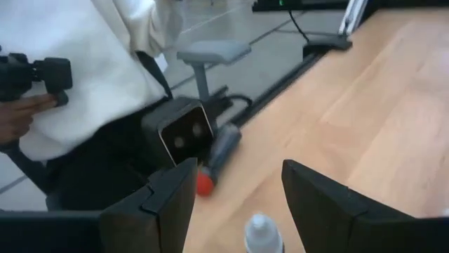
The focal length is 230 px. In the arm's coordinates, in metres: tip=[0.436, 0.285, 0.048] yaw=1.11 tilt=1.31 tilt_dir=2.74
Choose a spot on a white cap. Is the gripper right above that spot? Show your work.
White cap: pixel (262, 235)
Going straight down, the gripper lands at: (258, 229)
Error right in the image: about 0.004 m
Error up in the image: about -0.023 m
Image right, in the arm's axes = (cos(yaw), sin(yaw)) = (cos(1.11), sin(1.11)) = (0.445, 0.896)
Image up, in the arm's axes = (-sin(yaw), cos(yaw)) = (-0.896, 0.445)
Move = error right * image right + error up * image up = 0.004 * (0.445, 0.896) + (-0.023) * (-0.896, 0.445) = (0.022, -0.007) m
Target = tip + move = (0.436, 0.285) + (0.022, -0.007) = (0.458, 0.278) m
Distance to move = sqrt(0.022^2 + (-0.007)^2) = 0.023 m
Lined up (within 0.02 m)? 0.023 >= 0.02, so no
